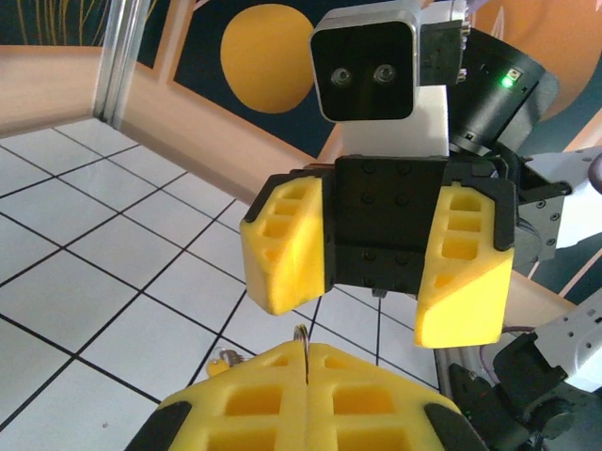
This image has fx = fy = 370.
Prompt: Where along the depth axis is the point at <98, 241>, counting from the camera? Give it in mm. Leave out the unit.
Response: 444

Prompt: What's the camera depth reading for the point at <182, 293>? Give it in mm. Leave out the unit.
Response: 441

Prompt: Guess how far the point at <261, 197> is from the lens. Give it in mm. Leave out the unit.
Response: 162

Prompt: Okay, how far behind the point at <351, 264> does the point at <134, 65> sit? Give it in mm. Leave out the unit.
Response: 501

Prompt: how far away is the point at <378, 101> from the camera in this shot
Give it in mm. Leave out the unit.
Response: 160

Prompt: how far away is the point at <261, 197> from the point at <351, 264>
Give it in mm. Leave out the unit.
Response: 63

